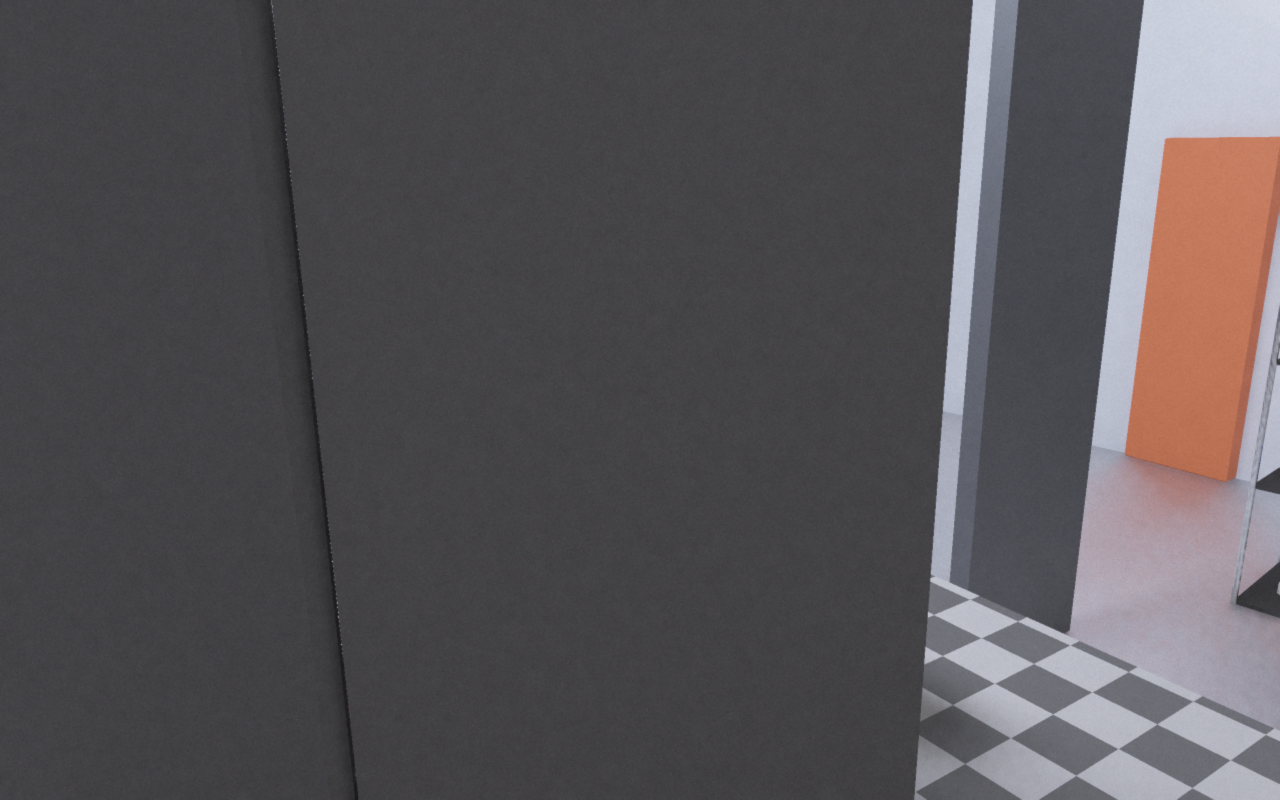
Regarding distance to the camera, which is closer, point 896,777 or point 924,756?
point 896,777

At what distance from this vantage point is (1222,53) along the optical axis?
2809mm

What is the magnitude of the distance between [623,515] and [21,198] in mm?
240

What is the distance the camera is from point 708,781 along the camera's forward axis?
41.6cm

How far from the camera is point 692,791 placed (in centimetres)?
41.4

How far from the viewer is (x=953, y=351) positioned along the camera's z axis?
3681mm

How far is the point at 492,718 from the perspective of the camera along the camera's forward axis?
1.220 feet

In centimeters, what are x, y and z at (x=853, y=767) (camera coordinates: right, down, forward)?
(10.0, 17.2, 44.3)

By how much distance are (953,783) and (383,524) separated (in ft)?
1.58

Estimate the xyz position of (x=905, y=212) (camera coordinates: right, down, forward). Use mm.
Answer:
(106, -75, 379)

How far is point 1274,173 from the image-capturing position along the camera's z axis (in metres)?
2.71

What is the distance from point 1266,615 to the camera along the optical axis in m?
2.14

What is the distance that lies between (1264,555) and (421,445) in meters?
2.73

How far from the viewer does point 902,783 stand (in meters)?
0.46

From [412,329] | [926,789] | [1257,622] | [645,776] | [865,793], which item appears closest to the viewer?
[412,329]

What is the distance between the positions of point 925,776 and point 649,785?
1.063 ft

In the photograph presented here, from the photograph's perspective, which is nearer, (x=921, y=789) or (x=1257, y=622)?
(x=921, y=789)

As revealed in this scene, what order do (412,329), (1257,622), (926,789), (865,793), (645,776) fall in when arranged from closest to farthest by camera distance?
(412,329) < (645,776) < (865,793) < (926,789) < (1257,622)

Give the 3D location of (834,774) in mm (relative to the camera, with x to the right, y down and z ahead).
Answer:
(90, 174, 440)

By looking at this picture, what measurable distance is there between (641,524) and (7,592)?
0.845ft

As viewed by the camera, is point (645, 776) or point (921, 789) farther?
point (921, 789)

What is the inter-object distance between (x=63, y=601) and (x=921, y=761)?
544 millimetres

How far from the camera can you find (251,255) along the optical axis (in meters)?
0.30
